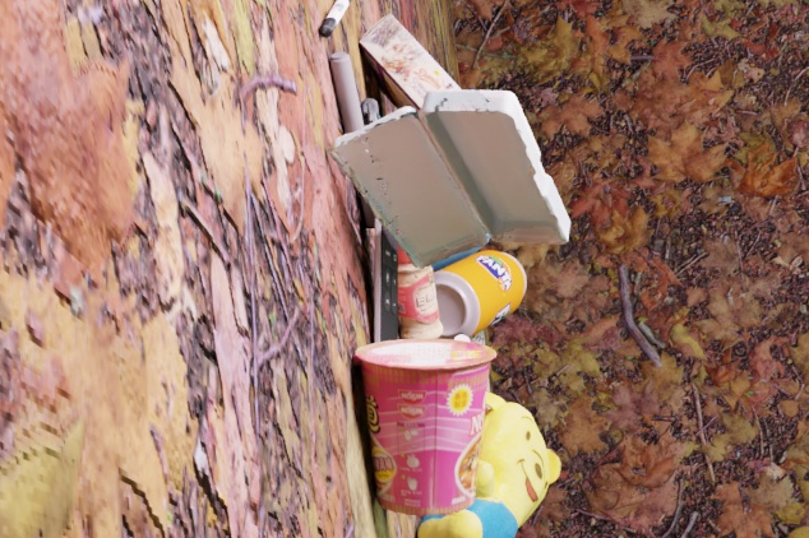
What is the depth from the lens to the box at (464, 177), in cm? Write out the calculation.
Opposite edges: (373, 212), (536, 142)
Physical size parallel to the image plane ~ 13.1 cm
Size in pixels = sqrt((536 - 373)**2 + (212 - 142)**2) = 177 px
Focal length ~ 1170 px
Depth = focal length * physical size / size in pixels = 1170 * 13.1 / 177 = 86.6 cm
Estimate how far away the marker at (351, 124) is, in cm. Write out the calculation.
Opposite edges: (338, 51), (374, 226)
Physical size parallel to the image plane ~ 13.6 cm
Size in pixels = sqrt((374 - 338)**2 + (226 - 51)**2) = 179 px
Depth = focal length * physical size / size in pixels = 1170 * 13.6 / 179 = 88.9 cm
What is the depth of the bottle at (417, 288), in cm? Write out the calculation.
Opposite edges: (398, 247), (409, 338)
Physical size parallel to the image plane ~ 8.4 cm
Size in pixels = sqrt((409 - 398)**2 + (338 - 247)**2) = 92 px
Depth = focal length * physical size / size in pixels = 1170 * 8.4 / 92 = 106.8 cm
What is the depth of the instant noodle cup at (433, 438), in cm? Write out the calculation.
Opposite edges: (424, 339), (424, 517)
Physical size parallel to the image plane ~ 12.3 cm
Size in pixels = 517 - 339 = 178 px
Depth = focal length * physical size / size in pixels = 1170 * 12.3 / 178 = 80.8 cm
